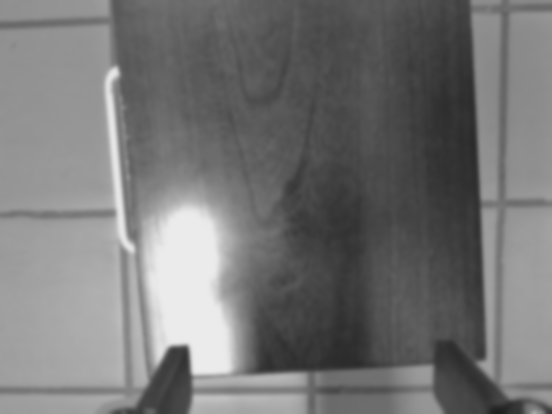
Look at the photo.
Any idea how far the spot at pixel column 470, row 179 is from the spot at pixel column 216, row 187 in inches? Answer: 7 inches
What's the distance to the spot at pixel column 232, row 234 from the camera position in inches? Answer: 12 inches
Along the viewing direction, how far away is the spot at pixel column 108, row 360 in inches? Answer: 21 inches
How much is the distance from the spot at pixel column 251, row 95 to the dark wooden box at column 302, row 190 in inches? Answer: 3 inches
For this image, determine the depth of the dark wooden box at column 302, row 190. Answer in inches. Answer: 12 inches
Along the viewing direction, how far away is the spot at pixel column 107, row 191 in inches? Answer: 20 inches
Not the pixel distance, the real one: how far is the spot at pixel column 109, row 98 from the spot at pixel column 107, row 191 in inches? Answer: 7 inches
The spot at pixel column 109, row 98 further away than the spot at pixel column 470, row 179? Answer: yes
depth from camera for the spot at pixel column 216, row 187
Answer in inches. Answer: 12 inches
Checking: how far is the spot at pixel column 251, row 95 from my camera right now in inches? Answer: 12 inches
